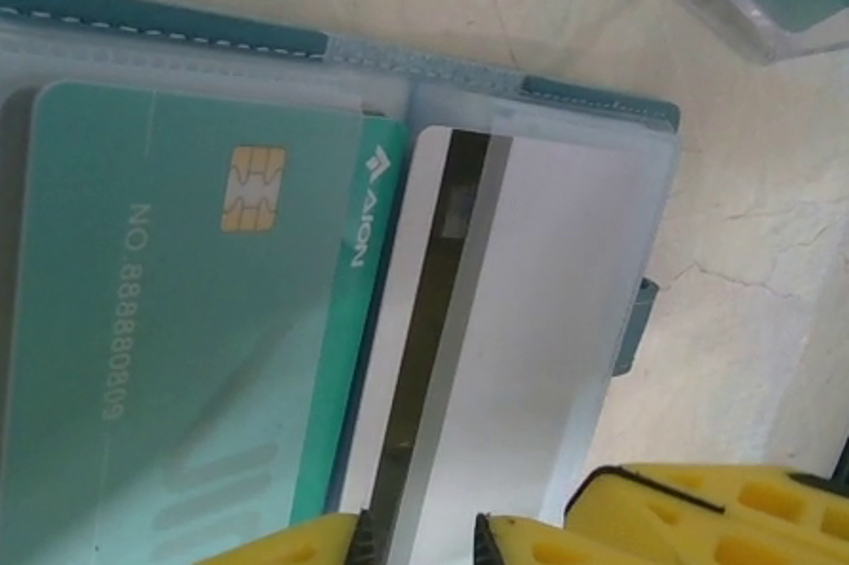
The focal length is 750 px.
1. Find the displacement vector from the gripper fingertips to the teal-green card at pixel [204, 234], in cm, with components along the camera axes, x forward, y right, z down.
(-0.1, -2.7, -4.0)
